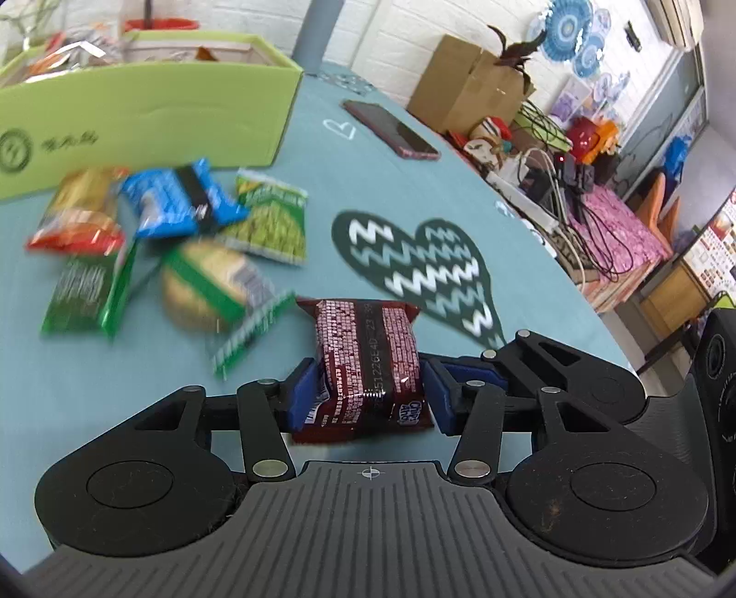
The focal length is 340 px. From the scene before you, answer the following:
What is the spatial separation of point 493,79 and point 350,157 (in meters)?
0.618

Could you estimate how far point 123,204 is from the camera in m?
0.187

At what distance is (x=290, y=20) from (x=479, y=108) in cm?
51.5

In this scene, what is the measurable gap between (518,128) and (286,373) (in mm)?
958

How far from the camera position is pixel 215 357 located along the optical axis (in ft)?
0.511

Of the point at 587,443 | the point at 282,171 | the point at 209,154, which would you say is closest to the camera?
the point at 587,443

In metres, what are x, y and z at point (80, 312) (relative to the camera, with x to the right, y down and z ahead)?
(-0.132, 0.011, 0.111)

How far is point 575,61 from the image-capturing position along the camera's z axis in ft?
3.075

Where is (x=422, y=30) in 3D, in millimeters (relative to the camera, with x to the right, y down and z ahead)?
(118, -649, 678)

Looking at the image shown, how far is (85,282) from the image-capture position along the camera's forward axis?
0.114m

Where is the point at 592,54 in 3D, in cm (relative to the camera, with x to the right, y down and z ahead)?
(87.2, -94.3, 92.5)

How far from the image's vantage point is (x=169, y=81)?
0.168m

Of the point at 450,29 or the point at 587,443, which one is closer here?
the point at 587,443

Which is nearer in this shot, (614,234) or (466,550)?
(466,550)

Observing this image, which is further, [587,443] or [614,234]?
[614,234]

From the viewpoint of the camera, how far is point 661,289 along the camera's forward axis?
1873 millimetres

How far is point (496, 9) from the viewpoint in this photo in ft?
2.225

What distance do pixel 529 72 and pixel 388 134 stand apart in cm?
90.0

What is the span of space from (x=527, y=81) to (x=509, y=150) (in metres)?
0.208

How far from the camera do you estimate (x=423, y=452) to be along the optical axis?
0.165 metres

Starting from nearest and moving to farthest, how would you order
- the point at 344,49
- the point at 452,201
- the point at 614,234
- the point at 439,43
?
the point at 452,201 → the point at 344,49 → the point at 439,43 → the point at 614,234

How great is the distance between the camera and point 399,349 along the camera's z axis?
152 mm

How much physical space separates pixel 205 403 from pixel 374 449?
96 millimetres
